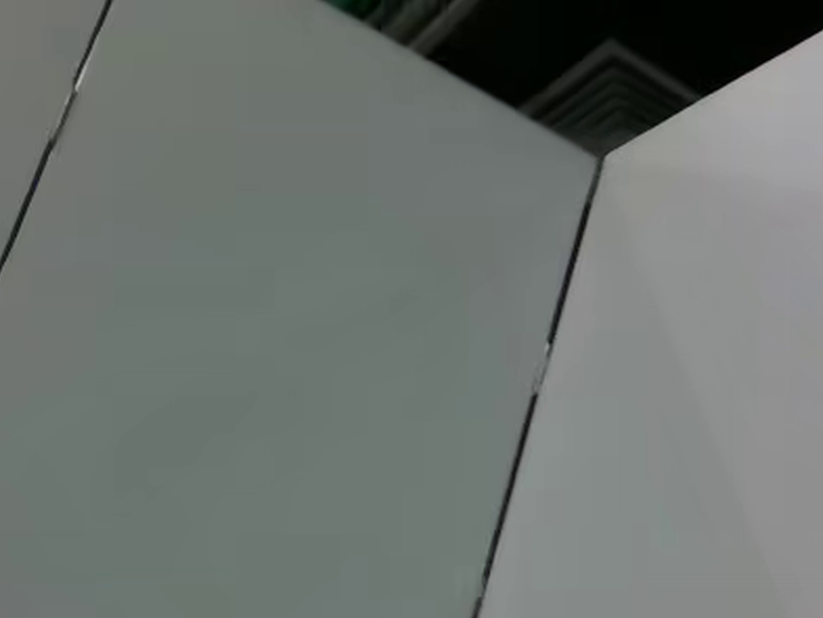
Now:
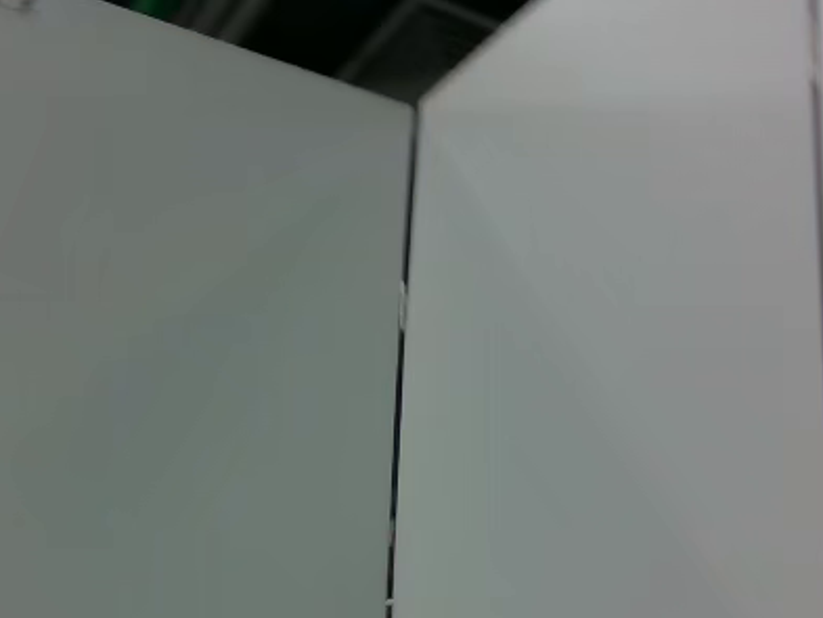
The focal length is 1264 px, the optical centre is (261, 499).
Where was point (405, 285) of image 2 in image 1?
[549, 345]
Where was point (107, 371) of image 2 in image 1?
[220, 368]
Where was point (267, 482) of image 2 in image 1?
[361, 515]
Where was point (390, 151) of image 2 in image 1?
[561, 196]
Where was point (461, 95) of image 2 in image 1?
[649, 150]
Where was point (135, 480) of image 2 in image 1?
[225, 485]
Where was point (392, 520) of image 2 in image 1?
[484, 581]
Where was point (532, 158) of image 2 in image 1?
[715, 230]
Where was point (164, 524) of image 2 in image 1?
[246, 537]
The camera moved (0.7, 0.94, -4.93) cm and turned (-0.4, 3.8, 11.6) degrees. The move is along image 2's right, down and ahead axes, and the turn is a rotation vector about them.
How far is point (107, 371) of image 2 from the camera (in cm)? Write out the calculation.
Same point in image 1: (220, 368)
Lens distortion: small
With the camera's turn undone = (220, 368) rotated by (0.4, -3.8, -11.6) degrees = (110, 378)
Shift in y = 378 - 371 = 7 px, too small to triangulate
Estimated depth ≈ 90.1 cm
